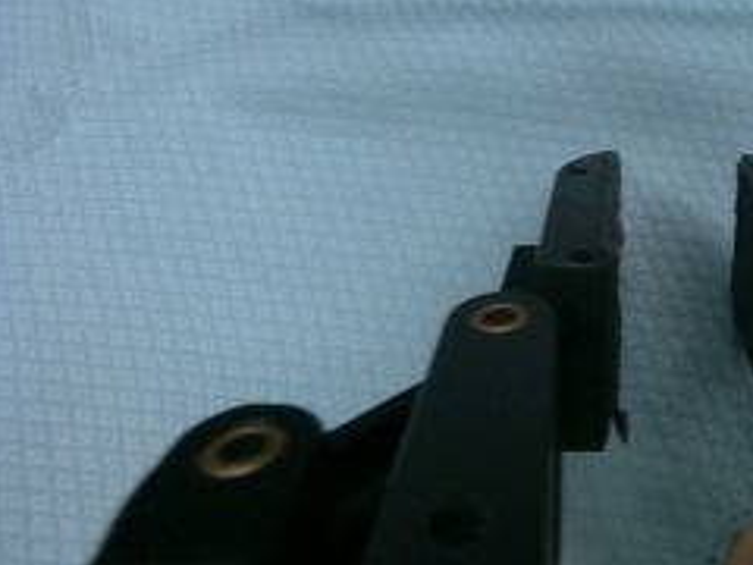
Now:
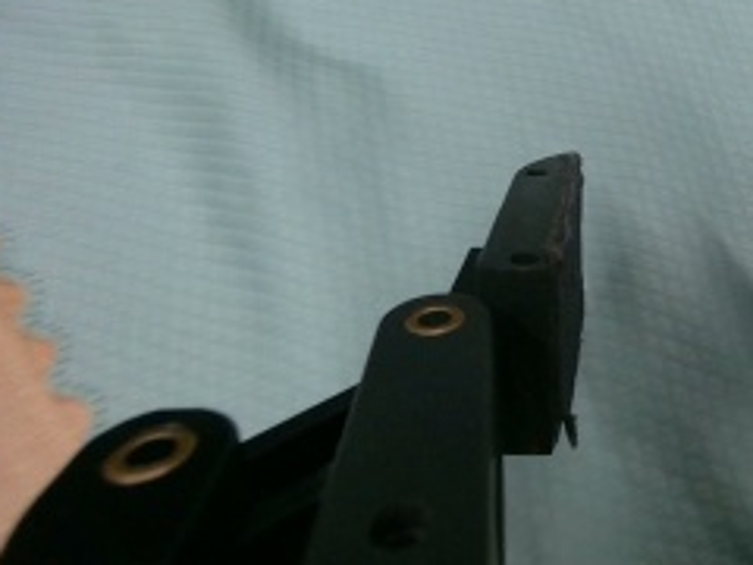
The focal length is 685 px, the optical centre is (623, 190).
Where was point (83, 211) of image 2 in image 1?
out of view
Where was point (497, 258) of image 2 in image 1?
on the gripper
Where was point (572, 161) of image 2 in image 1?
on the gripper
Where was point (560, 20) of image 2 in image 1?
[197, 261]
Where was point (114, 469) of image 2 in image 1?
on the gripper
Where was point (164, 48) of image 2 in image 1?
out of view
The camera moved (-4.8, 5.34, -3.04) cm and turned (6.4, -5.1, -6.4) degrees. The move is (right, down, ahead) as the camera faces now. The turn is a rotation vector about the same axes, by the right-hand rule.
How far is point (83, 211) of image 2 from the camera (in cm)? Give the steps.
In image 1: out of view, so can't triangulate
Estimated depth ≈ 12.5 cm
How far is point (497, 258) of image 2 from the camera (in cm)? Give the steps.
In image 1: it moves with the camera, so can't triangulate
Estimated depth ≈ 7.2 cm
